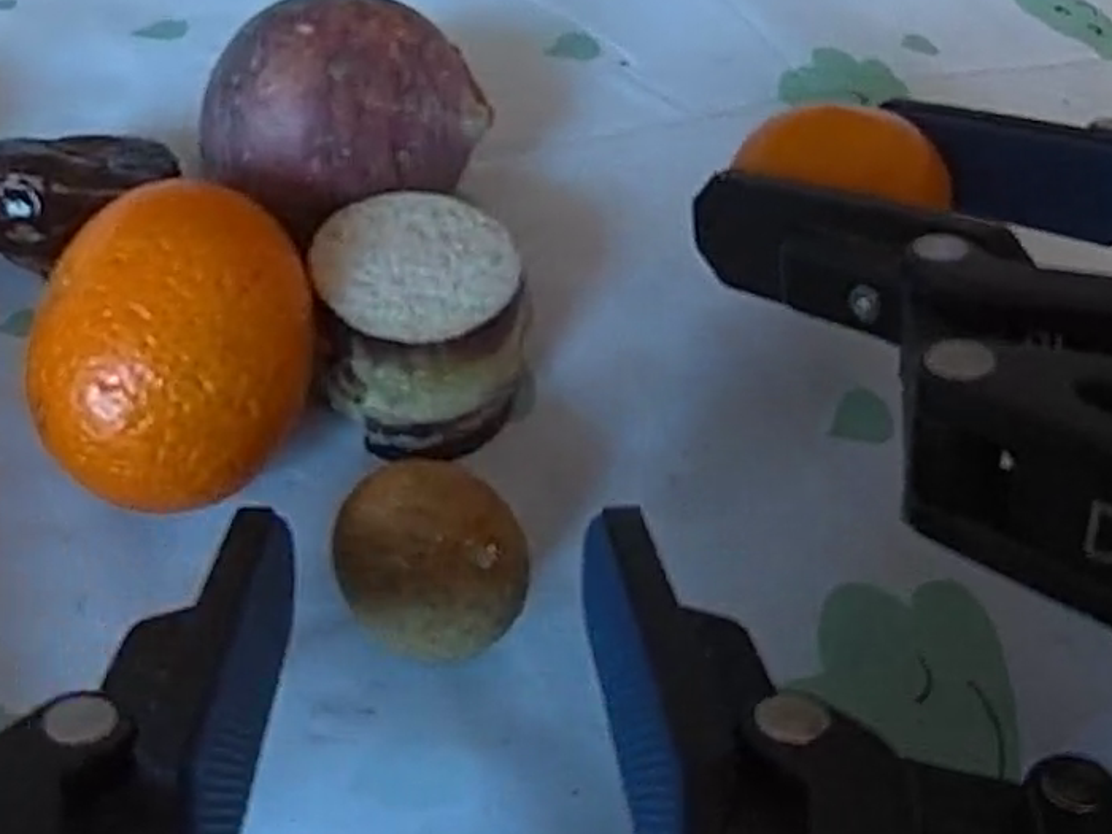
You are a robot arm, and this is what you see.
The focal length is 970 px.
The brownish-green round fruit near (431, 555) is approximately 25 mm in width.
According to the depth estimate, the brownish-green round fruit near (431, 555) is 109 mm from the camera.
